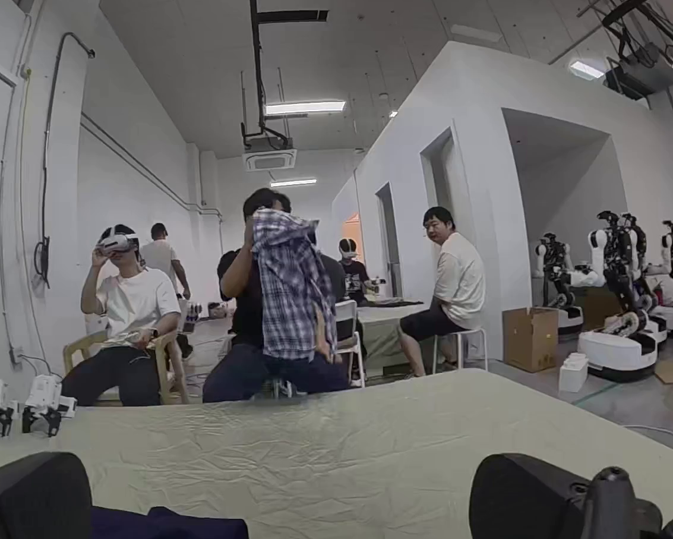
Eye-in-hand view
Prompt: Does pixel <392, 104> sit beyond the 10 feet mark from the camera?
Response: Yep

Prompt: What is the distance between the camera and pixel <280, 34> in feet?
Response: 17 feet

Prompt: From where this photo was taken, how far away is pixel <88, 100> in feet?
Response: 11 feet

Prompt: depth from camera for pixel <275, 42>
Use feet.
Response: 18 feet

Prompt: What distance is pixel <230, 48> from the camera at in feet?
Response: 17 feet

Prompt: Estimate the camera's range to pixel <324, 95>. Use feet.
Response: 25 feet

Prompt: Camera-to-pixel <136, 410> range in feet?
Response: 3 feet

